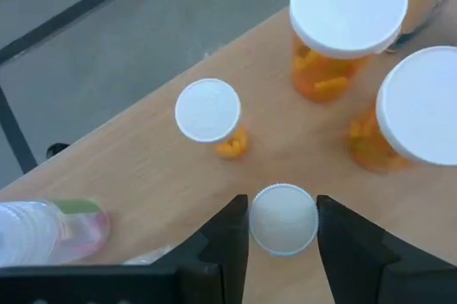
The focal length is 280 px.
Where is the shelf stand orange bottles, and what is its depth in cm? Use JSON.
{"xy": [208, 117], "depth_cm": 10.9}
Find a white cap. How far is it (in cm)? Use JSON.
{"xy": [280, 219], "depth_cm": 10.2}
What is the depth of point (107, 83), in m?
1.25
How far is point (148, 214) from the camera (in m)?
0.17
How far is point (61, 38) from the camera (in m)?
1.30
